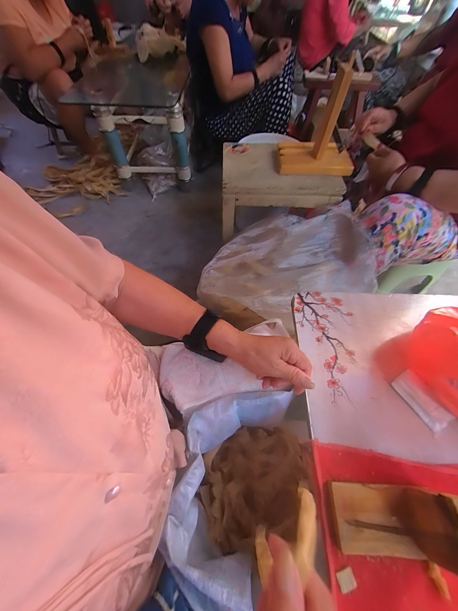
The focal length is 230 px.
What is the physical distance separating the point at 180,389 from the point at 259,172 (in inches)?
25.93

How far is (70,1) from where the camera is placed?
1.36 metres

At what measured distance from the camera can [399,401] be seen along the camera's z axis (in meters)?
0.34

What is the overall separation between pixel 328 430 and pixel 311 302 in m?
0.21

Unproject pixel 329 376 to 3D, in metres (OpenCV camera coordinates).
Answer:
(0.157, 0.111, 0.356)

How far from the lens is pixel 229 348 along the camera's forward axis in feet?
1.04

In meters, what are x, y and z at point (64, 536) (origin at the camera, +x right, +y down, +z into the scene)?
(-0.102, 0.142, 0.141)

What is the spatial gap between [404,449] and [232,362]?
25.8 centimetres

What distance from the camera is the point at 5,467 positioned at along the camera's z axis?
0.416 feet

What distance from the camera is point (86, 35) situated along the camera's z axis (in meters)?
1.22

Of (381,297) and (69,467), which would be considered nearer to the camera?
(69,467)

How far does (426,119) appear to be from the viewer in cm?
80.1

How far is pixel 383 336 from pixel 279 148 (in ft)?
2.16

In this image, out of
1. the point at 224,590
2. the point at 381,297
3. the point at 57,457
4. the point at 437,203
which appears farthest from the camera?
the point at 437,203

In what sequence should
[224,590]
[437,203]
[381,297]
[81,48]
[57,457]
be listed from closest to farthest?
[57,457], [224,590], [381,297], [437,203], [81,48]

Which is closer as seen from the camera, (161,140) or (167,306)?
(167,306)

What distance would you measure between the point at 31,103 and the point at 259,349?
1.97m

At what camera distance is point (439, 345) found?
0.961 ft

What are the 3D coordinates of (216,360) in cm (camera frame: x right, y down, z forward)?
(-2.0, 9.2, 38.6)

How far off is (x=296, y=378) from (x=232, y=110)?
4.593 ft

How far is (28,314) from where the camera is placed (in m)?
0.15

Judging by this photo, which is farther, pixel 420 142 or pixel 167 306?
pixel 420 142

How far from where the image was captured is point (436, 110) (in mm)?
766
